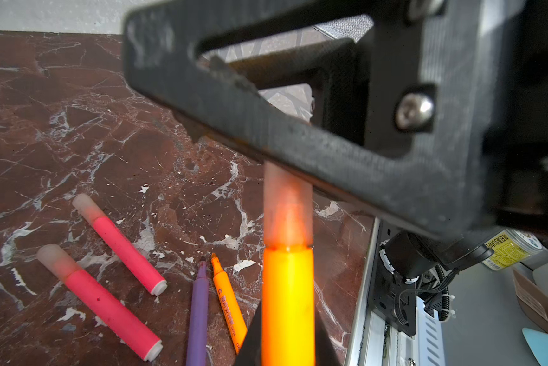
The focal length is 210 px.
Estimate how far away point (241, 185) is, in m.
0.349
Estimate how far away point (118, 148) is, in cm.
30.1
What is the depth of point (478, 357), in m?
0.306
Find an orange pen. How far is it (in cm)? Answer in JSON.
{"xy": [282, 355], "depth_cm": 5.5}
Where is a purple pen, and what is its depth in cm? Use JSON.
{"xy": [197, 324], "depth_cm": 19.7}
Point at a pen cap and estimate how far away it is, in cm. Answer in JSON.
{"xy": [87, 208], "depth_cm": 22.4}
